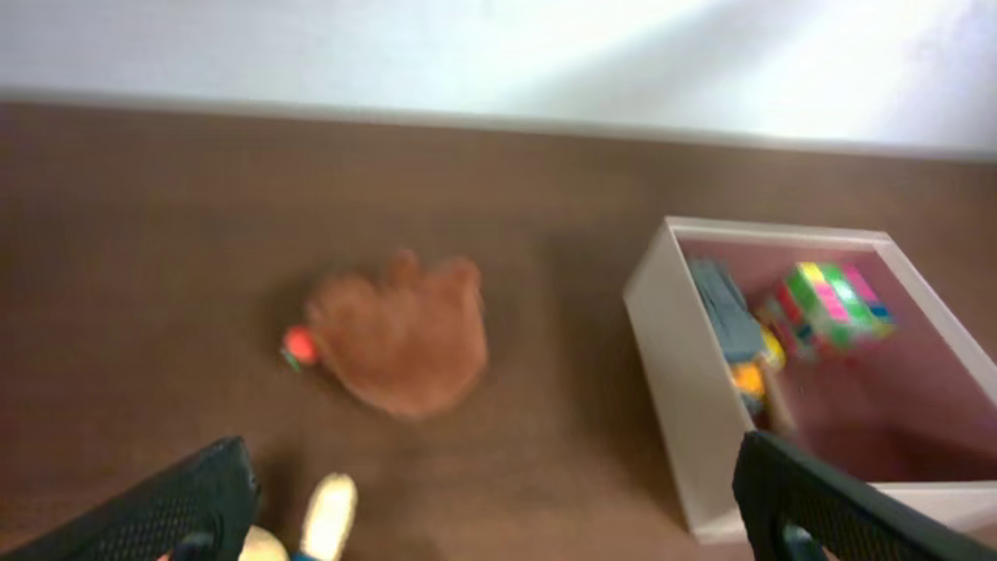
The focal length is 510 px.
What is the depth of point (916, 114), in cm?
65.9
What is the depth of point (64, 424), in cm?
29.9
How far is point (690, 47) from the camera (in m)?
0.548
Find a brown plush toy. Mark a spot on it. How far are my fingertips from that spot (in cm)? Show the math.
Where the fingertips would meet: pixel (495, 460), depth ≈ 9.5 cm
Brown plush toy: pixel (393, 334), depth ≈ 29.6 cm
Ahead = object depth - fingertip depth = 29.6 - 9.5 = 20.1 cm
Right of the fingertips ≈ -6.2 cm
Down from the fingertips ≈ -0.3 cm
Distance = √(ahead² + right² + down²) = √(20.1² + (-6.2)² + (-0.3)²) = 21.0 cm
